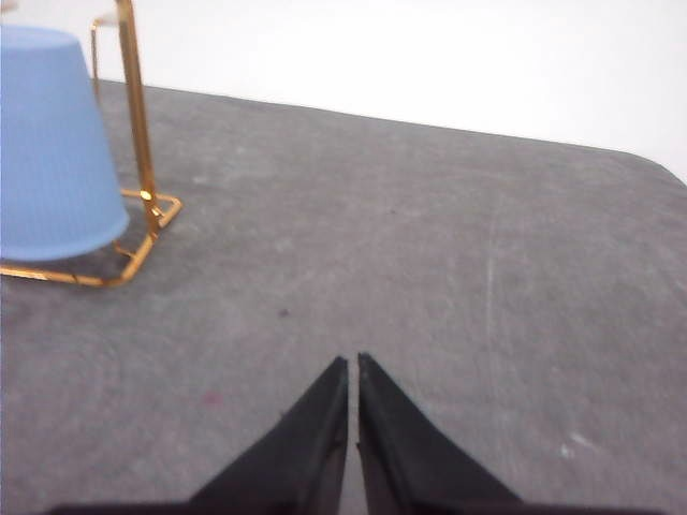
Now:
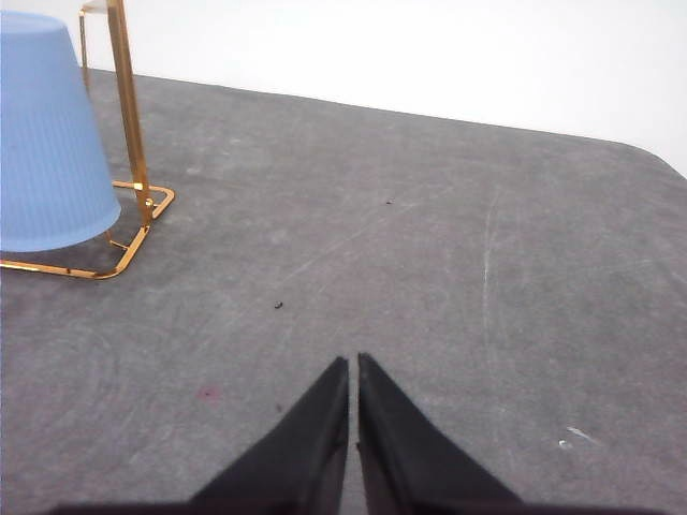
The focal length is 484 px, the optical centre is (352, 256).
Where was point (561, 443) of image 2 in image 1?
[564, 451]
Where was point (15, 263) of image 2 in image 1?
[23, 271]
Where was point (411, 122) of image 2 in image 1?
[416, 132]
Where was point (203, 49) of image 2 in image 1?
[210, 61]
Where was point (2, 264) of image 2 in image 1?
[10, 273]
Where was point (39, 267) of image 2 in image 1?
[46, 275]
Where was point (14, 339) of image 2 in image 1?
[22, 345]
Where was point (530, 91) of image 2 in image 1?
[534, 101]
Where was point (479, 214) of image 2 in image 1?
[483, 222]
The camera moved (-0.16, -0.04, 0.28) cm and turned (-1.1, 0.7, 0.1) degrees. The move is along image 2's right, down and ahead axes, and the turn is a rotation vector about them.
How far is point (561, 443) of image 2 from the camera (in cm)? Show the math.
In image 1: (564, 451)
Lens distortion: small
With the camera's turn undone = (564, 451) rotated by (1.1, -0.7, -0.1) degrees = (556, 439)
Disparity in x = 556 − 561 = -5 px, too small to triangulate
Estimated depth ≈ 25.1 cm
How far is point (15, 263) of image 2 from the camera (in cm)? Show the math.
In image 1: (23, 271)
Lens distortion: small
With the camera's turn undone = (23, 271) rotated by (1.1, -0.7, -0.1) degrees = (14, 262)
Disparity in x = 14 − 15 = -1 px, too small to triangulate
Estimated depth ≈ 31.2 cm
